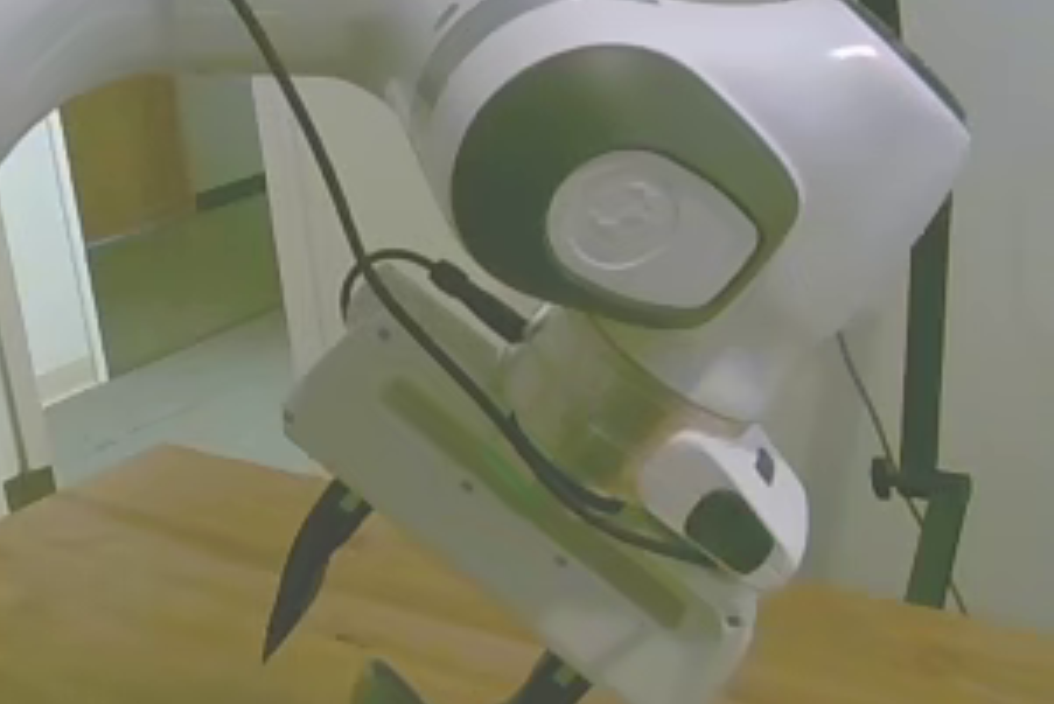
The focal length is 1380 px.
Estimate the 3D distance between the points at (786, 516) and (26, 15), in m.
0.312
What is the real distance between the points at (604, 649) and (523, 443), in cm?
8.9
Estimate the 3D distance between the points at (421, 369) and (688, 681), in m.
0.153
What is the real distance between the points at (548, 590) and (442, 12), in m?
0.225
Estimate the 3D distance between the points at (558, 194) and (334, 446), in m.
0.185
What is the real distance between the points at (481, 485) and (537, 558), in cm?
3.5
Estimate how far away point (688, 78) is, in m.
0.397
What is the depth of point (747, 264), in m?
0.420
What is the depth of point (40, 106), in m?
0.417
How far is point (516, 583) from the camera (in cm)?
53.0
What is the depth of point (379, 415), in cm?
53.4
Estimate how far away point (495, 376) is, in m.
0.516
